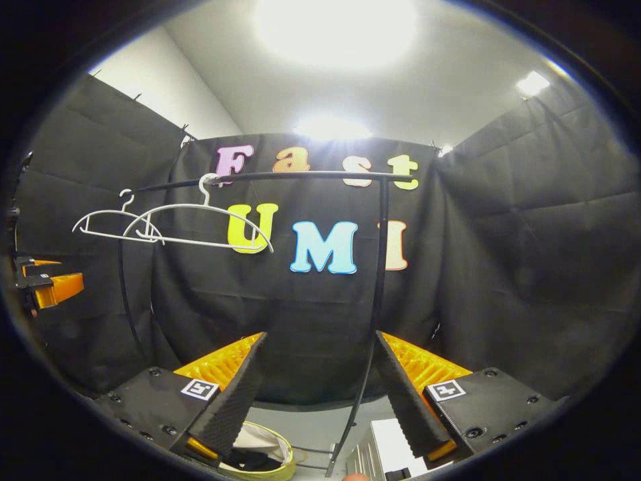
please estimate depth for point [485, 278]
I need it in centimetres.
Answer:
~65.6 cm
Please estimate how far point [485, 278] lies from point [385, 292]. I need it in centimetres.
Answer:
~53.6 cm
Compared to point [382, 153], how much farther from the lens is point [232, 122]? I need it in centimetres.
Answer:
~110.5 cm
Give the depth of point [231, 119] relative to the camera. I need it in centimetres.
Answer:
~226.6 cm
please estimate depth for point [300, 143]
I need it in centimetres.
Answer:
~123.3 cm
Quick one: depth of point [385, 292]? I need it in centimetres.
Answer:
~106.4 cm
